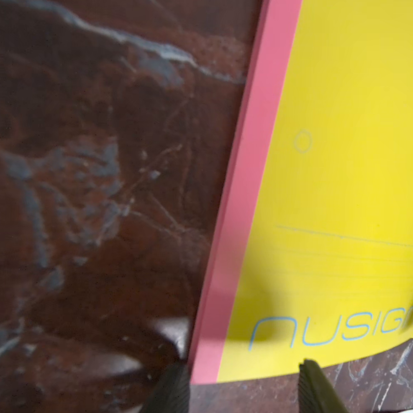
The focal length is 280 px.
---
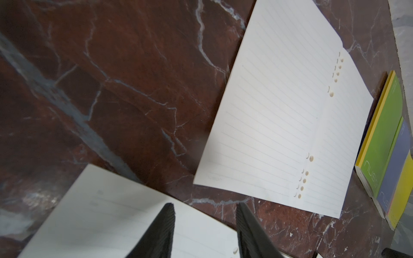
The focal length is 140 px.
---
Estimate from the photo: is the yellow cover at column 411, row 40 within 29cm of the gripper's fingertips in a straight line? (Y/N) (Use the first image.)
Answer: Y
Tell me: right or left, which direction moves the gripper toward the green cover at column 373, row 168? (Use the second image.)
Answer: right
